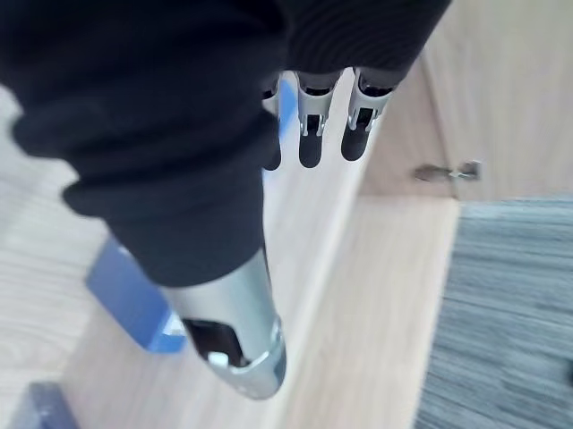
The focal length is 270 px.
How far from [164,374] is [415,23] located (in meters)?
0.315

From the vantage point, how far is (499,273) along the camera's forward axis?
511mm

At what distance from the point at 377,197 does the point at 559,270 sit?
0.346 m

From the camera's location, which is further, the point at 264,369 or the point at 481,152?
the point at 481,152

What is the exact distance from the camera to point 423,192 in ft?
1.834

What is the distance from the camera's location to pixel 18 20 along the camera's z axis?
0.033 metres

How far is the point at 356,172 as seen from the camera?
0.792ft

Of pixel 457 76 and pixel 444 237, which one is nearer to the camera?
pixel 457 76

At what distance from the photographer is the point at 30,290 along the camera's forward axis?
1.160 ft

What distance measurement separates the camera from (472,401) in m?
0.462

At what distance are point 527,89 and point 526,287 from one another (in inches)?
13.71

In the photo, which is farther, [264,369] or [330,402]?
[330,402]

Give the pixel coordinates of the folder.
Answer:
(134,294)

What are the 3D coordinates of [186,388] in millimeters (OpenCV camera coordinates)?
(-81, 147, 244)

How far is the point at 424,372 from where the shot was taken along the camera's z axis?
20.42 inches

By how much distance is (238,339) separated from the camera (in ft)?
0.213

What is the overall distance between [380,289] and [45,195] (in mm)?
592

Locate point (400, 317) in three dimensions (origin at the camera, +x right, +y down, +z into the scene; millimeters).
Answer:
(241, 182, 531)
